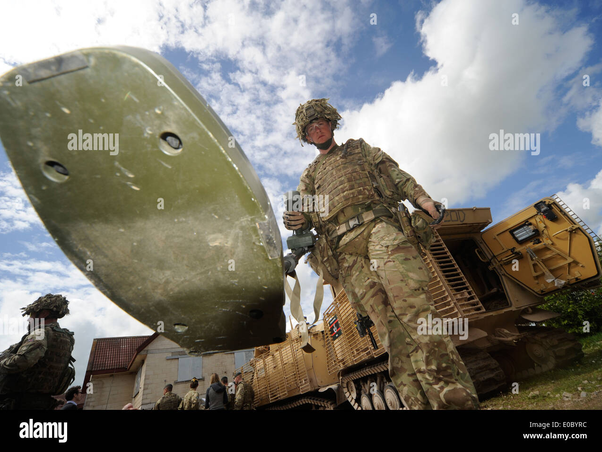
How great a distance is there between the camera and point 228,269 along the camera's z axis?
0.88 meters

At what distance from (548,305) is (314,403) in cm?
619

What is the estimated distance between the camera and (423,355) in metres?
1.73

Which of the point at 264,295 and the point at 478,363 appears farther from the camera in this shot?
the point at 478,363

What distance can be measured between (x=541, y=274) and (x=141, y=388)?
16.8 metres

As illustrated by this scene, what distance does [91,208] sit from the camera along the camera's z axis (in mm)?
823

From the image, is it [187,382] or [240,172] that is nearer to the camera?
[240,172]

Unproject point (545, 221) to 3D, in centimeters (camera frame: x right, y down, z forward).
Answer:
(412, -8, 504)

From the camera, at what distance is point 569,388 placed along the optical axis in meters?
3.33

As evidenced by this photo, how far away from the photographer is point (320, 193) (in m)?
2.73

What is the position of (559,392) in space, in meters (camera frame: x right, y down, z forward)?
(2.84, 1.83, 3.29)

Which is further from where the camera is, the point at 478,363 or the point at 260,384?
the point at 260,384

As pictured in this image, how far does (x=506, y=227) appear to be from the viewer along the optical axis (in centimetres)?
550

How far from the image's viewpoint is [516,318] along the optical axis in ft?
16.9

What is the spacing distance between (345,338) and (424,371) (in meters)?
4.20

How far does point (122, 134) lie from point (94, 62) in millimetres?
156

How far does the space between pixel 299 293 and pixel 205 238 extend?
3.82ft

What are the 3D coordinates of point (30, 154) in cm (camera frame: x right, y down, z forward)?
(-65, -17, 73)

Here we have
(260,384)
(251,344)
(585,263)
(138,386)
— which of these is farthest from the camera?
(138,386)

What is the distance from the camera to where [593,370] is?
4021mm

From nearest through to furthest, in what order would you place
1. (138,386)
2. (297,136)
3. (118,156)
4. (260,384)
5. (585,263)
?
(118,156), (297,136), (585,263), (260,384), (138,386)

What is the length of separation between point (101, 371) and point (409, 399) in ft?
61.8
